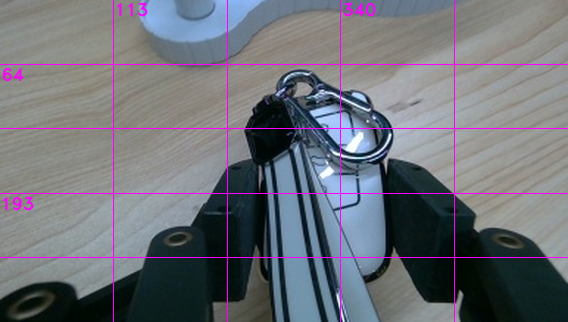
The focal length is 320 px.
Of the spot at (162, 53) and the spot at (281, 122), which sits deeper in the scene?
spot at (162, 53)
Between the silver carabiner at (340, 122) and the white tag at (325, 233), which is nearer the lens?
white tag
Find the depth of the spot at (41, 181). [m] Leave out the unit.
0.133
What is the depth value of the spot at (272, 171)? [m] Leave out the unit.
0.102
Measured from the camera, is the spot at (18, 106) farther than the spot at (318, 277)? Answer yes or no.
Yes.
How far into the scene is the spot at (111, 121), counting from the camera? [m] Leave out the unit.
0.169
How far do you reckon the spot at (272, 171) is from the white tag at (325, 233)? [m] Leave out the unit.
0.031
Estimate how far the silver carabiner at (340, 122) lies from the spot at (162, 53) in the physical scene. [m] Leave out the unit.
0.145
